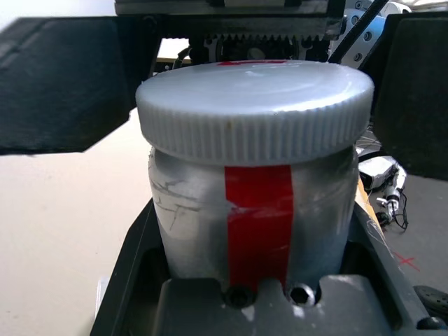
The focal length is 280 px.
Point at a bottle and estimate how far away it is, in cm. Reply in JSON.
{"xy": [255, 211], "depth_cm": 6.3}
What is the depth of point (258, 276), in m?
0.072
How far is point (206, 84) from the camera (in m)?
0.069
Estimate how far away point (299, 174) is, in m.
0.062
